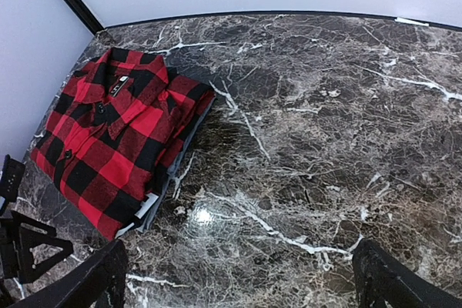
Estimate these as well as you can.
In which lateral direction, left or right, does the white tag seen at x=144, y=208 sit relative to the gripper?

Left.

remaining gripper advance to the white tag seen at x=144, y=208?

6.0 inches.

